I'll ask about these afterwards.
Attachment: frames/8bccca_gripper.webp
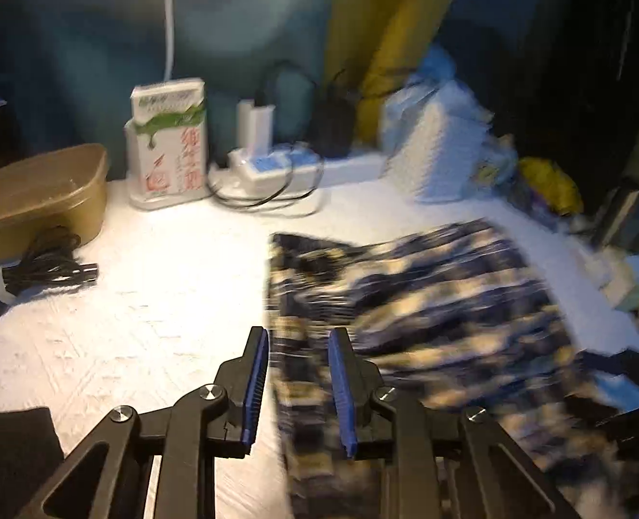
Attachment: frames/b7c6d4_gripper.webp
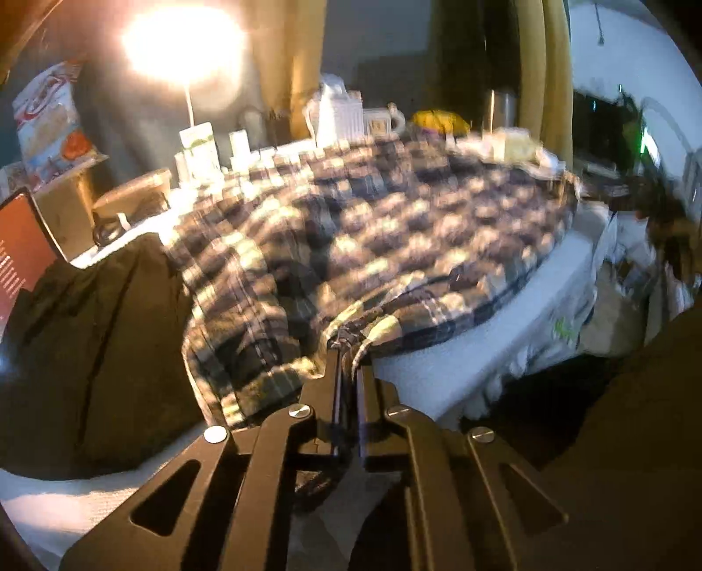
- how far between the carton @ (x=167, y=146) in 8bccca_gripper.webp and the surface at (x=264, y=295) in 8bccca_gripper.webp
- 16 centimeters
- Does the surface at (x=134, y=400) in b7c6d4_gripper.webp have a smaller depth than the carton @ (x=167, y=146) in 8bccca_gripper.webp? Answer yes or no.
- Yes
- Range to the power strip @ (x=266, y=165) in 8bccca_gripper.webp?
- 30 centimeters
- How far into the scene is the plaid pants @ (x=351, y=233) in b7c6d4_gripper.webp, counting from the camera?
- 24 centimeters
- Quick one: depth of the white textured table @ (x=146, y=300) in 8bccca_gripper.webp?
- 19 centimeters
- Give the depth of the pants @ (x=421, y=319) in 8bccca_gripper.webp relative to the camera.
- 17 centimeters
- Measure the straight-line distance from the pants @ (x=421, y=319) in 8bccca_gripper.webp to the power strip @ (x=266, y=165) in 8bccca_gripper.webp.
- 22 centimeters
